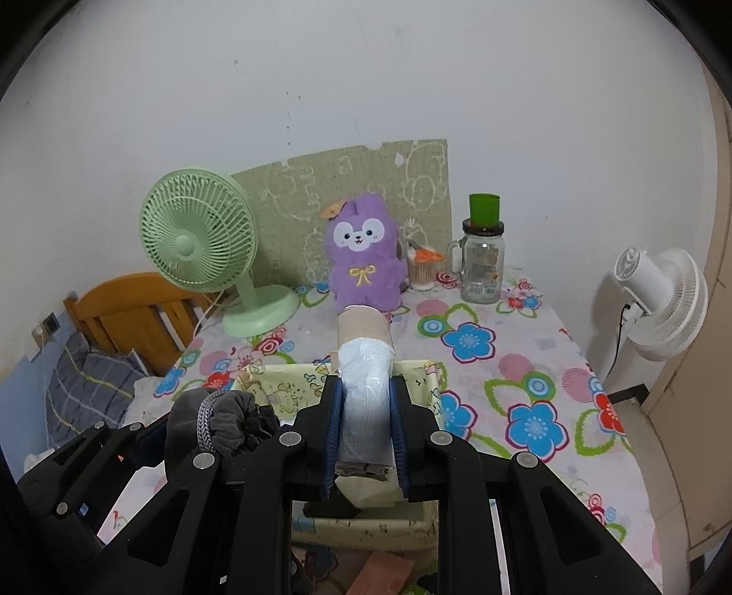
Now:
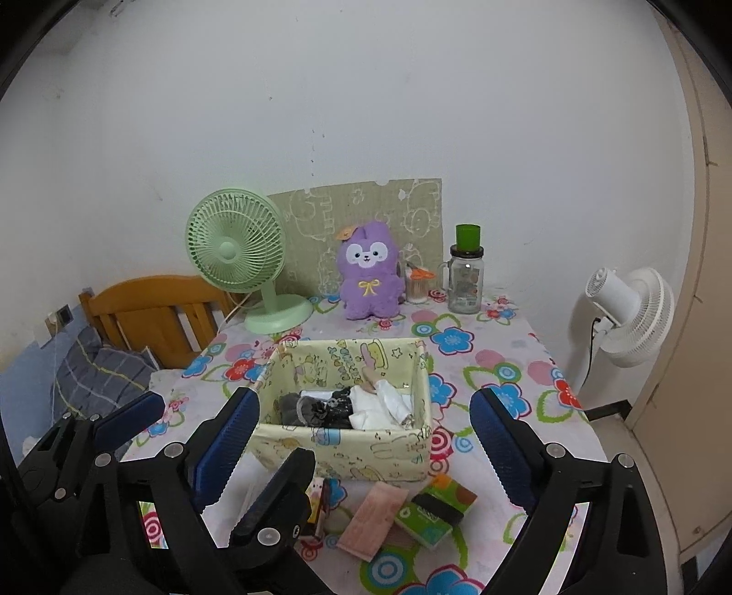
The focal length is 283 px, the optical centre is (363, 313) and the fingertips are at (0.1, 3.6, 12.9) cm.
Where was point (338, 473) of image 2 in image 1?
[324, 544]
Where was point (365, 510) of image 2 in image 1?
[361, 585]
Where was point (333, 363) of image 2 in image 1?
[313, 393]
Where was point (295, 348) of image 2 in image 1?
[263, 374]
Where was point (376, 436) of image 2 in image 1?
[366, 533]
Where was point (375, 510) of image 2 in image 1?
[373, 586]
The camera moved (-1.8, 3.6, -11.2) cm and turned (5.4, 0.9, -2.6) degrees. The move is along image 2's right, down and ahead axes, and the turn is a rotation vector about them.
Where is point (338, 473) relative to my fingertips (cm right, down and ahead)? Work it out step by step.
Same point in image 1: (324, 544)
Lens distortion: too large to triangulate
Depth ≈ 27.1 cm
Right of the camera ≈ -2.8 cm
Down from the camera ≈ 17.4 cm
Offset = (right, down, depth) - fingertips = (-2.8, 17.4, 27.1) - (0.1, 3.6, 12.9) = (-2.9, 13.8, 14.2) cm
If I closed now, would that point be between the fingertips? no
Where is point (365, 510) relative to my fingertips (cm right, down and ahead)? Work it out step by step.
Same point in image 1: (361, 585)
Lens distortion: too large to triangulate
Depth ≈ 24.0 cm
Right of the camera ≈ 0.2 cm
Down from the camera ≈ 20.2 cm
Offset = (right, down, depth) - fingertips = (0.2, 20.2, 24.0) - (0.1, 3.6, 12.9) = (0.1, 16.6, 11.1) cm
If I closed now, would that point be between the fingertips? no
